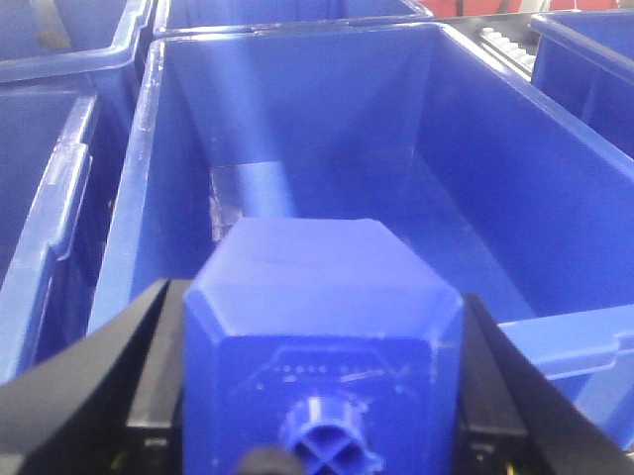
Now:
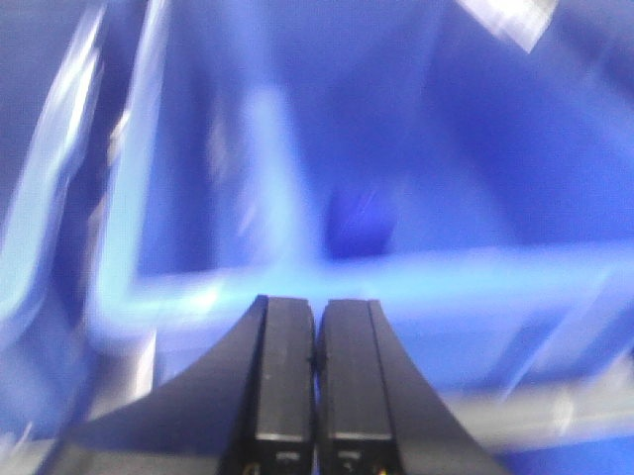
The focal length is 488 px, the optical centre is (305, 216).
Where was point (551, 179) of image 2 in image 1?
[555, 230]
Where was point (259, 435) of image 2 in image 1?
on the gripper
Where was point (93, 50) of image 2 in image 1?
[83, 138]
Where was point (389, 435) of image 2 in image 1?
on the gripper
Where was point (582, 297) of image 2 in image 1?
[604, 360]
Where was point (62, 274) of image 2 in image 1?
hidden
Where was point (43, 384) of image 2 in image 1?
out of view
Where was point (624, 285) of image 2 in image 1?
out of view
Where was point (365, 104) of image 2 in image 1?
[359, 166]
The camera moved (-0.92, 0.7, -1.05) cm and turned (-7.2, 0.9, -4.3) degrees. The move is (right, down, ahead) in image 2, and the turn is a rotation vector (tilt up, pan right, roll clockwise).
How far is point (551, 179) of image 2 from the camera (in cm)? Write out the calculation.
Match in image 1: (555, 230)
Lens distortion: small
With the camera's turn undone = (555, 230) rotated by (7.2, -0.9, 4.3) degrees = (546, 187)
Disparity in y = 187 - 179 = 8 px, too small to triangulate
Estimated depth: about 42.6 cm
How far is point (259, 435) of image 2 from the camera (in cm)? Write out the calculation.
Match in image 1: it moves with the camera, so can't triangulate
Estimated depth: about 7.7 cm
